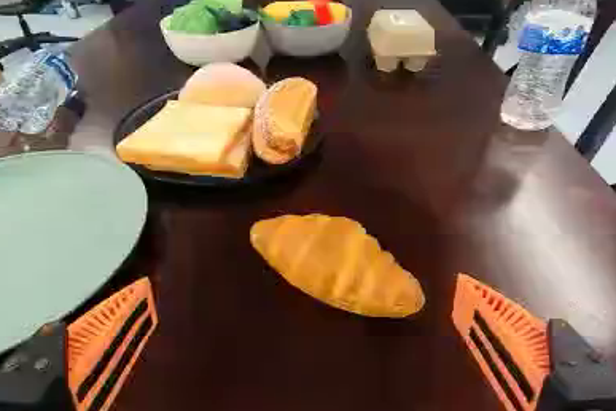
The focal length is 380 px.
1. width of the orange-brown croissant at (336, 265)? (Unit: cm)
6.3 centimetres
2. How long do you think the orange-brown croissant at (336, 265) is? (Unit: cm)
13.8 centimetres
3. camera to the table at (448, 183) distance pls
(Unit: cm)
39.5 centimetres
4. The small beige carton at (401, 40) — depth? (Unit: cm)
59.1 centimetres
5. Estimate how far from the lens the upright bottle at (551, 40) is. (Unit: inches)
16.1 inches
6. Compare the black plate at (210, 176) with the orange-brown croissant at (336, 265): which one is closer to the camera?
the orange-brown croissant
